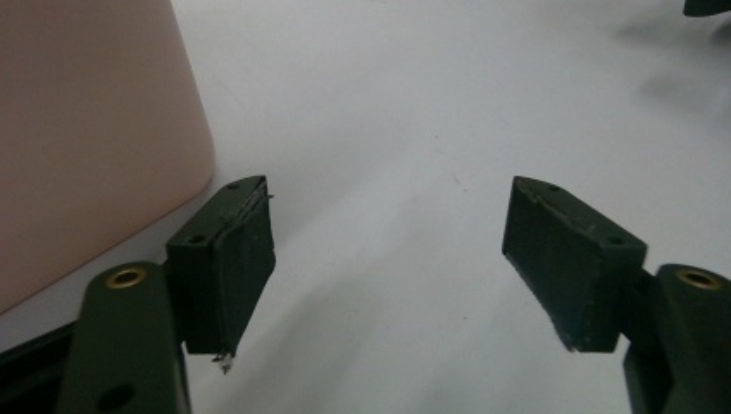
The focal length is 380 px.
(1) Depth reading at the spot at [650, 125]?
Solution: That's 21.4 centimetres.
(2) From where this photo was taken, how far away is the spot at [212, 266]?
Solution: The camera is 7.2 centimetres from the spot at [212, 266].
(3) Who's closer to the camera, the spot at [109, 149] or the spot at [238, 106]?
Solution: The spot at [109, 149] is closer.
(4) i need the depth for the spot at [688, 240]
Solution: Around 17.0 centimetres.
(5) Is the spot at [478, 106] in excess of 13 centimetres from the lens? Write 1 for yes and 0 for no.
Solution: 1
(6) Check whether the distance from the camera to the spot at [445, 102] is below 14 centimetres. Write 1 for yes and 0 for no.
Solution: 0
